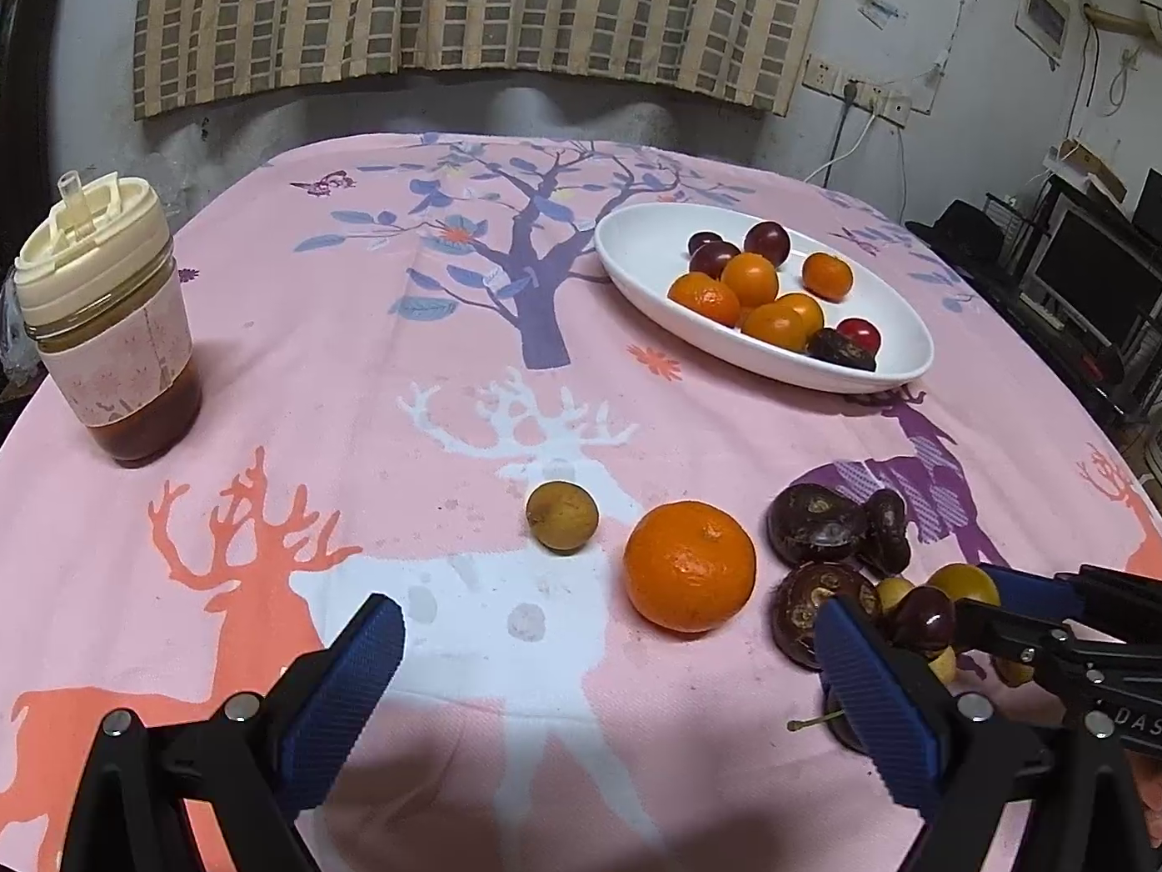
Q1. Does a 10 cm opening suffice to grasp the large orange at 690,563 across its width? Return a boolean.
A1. True

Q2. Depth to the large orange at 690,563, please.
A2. 15.3 cm

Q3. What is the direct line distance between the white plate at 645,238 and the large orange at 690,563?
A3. 29.6 cm

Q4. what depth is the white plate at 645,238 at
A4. 36.9 cm

